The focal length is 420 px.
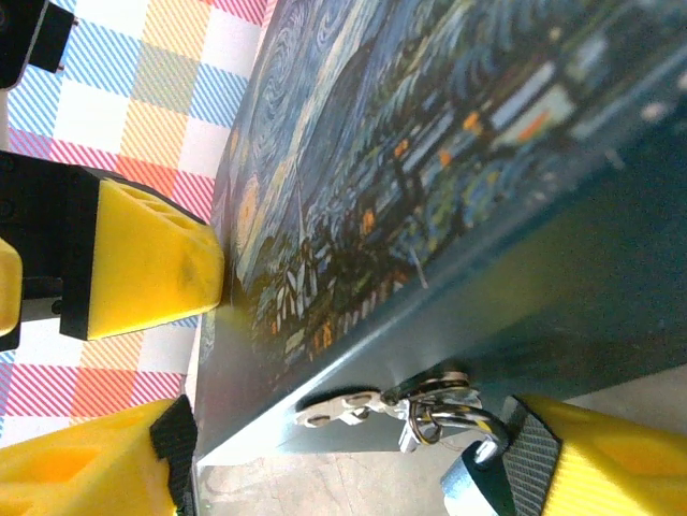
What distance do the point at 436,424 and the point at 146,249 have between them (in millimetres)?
105

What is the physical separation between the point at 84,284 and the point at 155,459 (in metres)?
0.10

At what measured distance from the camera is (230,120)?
0.70 meters

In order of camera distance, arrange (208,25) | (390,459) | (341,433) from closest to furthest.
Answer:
(341,433), (390,459), (208,25)

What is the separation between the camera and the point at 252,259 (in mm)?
112

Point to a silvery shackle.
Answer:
(480, 428)

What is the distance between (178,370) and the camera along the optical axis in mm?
746

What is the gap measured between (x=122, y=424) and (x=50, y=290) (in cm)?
11.6

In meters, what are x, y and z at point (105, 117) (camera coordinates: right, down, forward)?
(-0.351, -0.213, 0.630)

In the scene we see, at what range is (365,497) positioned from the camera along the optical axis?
17.5 cm

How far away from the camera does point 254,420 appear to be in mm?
89

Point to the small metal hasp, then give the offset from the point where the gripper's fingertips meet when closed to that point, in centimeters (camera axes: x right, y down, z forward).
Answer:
[344,406], offset (0.0, -0.8, -1.5)

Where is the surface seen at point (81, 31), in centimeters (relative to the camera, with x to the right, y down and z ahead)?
(-36.9, -32.6, 59.9)

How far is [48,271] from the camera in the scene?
0.16 m

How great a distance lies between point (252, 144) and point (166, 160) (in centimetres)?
60.4

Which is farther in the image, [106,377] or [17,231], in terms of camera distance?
[106,377]

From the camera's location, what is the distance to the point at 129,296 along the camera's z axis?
14.1 centimetres

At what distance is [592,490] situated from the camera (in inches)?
2.38
